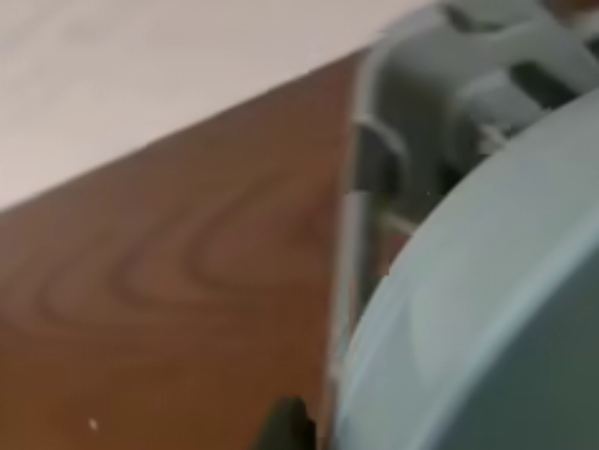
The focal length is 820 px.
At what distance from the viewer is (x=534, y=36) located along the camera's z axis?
291 mm

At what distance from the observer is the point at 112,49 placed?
510 millimetres

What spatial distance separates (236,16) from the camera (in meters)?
0.458

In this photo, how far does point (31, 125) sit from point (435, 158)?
399mm

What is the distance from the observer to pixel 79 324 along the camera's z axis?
616mm

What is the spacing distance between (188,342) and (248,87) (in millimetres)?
166

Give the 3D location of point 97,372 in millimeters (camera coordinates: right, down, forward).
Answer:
(-139, 101, 574)

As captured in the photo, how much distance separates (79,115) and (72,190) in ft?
0.393

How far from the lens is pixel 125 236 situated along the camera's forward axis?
0.609 meters

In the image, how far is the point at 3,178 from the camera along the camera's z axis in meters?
0.729

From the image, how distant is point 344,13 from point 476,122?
144 mm

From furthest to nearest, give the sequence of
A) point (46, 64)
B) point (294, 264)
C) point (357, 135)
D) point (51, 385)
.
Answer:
point (51, 385)
point (46, 64)
point (294, 264)
point (357, 135)

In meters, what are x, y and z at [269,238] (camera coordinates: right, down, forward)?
(-0.018, 0.007, 0.482)

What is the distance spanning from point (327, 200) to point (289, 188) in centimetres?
3.5

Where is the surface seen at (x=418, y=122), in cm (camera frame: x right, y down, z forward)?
(4.6, -4.0, 31.7)

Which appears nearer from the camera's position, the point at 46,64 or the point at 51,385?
the point at 46,64

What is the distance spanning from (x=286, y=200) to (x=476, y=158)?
0.168m

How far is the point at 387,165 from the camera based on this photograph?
0.305 meters

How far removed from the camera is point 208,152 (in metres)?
0.563

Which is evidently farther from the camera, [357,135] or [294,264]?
[294,264]

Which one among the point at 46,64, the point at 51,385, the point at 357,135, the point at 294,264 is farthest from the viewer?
the point at 51,385

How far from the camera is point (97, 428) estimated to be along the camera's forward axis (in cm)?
55.0
